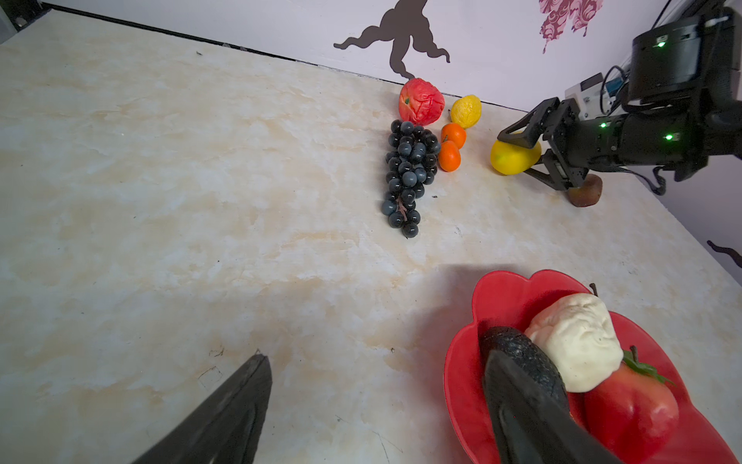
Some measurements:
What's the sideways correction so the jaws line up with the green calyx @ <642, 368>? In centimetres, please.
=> right 24 centimetres
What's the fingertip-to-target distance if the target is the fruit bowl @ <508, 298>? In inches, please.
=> 8 inches
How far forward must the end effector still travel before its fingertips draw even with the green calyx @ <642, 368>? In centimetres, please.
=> 9 centimetres
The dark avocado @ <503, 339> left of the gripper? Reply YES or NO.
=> NO
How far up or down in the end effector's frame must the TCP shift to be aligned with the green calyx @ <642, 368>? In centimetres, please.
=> down 12 centimetres
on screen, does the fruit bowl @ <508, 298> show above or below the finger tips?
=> above
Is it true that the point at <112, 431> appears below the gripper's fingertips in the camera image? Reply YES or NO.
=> YES
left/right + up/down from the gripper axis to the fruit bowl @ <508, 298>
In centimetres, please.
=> right 13 centimetres, down 9 centimetres
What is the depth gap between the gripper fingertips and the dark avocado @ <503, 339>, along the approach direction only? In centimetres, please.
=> 9 centimetres
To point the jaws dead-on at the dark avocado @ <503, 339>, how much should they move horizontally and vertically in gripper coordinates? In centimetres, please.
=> right 11 centimetres, down 9 centimetres
